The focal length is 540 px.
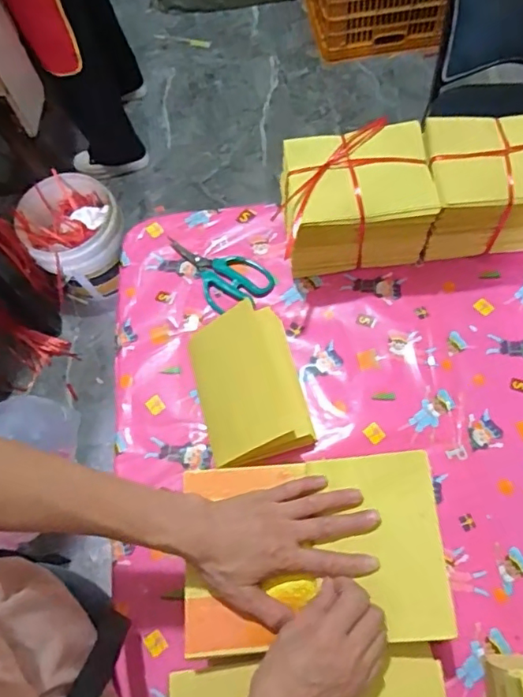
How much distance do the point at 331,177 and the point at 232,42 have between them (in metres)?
1.433

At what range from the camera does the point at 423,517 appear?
1.607 ft

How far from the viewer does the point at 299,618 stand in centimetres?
46.3

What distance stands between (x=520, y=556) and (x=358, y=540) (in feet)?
0.627

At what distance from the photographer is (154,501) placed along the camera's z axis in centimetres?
44.8

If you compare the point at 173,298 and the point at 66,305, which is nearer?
the point at 173,298

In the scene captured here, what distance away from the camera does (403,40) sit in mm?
1664

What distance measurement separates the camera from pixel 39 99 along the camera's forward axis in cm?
143.6

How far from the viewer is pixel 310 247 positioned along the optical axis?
0.623 m

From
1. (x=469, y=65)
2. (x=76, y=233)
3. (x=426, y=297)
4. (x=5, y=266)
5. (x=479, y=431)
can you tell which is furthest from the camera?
(x=76, y=233)

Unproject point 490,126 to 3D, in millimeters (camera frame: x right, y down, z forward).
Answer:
(258, -251, 598)

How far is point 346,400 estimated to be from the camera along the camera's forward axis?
633 mm

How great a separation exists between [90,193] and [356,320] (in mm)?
1016

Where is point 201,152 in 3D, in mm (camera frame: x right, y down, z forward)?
(-183, -602, 1665)

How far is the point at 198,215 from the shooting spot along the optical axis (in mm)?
736

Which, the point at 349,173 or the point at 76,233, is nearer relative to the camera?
the point at 349,173

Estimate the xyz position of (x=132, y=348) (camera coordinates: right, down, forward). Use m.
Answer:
(-0.159, 0.000, 0.681)

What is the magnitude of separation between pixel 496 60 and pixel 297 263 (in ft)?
2.592

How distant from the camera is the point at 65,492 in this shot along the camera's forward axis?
16.41 inches

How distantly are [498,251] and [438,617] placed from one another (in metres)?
0.435

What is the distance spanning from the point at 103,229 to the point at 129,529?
1034 mm

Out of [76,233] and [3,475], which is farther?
[76,233]

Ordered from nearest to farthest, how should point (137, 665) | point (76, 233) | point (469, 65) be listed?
point (137, 665) < point (469, 65) < point (76, 233)
